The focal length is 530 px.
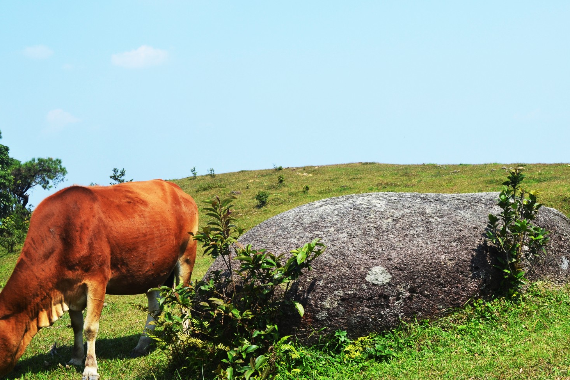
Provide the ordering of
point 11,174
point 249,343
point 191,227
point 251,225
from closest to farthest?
1. point 249,343
2. point 191,227
3. point 251,225
4. point 11,174

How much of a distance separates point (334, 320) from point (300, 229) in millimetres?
1752

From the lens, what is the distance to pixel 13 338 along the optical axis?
9110 mm

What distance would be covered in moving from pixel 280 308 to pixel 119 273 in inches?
139

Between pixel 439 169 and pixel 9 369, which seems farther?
pixel 439 169

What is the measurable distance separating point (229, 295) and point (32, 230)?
12.7 feet

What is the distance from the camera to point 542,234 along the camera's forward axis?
9207 mm

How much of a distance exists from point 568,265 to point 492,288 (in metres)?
2.10

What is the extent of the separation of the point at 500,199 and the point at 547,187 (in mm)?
21029

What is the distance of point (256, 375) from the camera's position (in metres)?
7.37

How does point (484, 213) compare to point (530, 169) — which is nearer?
point (484, 213)

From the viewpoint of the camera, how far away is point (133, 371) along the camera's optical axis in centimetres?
917

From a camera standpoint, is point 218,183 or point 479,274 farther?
point 218,183

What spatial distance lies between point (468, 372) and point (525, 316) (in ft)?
7.12

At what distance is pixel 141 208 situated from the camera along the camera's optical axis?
10283 millimetres

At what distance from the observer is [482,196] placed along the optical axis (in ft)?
35.5

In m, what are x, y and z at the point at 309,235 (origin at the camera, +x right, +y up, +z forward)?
(0.41, -0.76, 8.91)

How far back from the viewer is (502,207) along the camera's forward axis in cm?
949

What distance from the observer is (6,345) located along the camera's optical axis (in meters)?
9.08

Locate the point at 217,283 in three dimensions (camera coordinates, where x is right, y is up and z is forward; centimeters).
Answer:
(-106, -148, 829)

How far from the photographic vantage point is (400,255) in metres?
8.49

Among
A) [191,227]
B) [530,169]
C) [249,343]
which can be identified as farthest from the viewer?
[530,169]

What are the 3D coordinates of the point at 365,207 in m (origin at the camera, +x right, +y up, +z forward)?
(1.47, -0.32, 9.60)
